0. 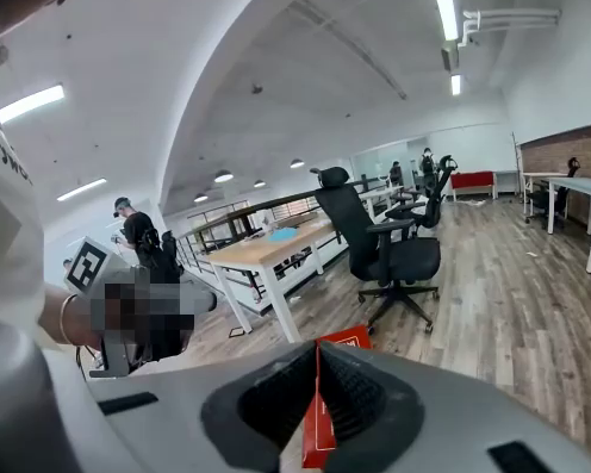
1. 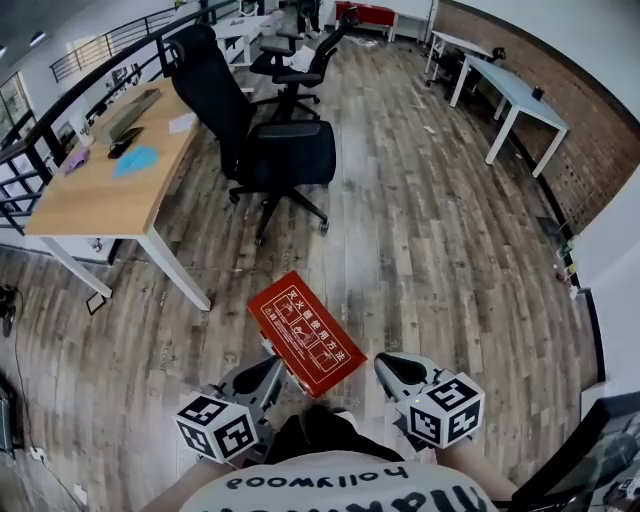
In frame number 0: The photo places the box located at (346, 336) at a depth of 0.47 m.
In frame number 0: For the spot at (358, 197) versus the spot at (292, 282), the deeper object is the spot at (292, 282).
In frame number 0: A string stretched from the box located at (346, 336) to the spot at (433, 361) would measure 0.72 m.
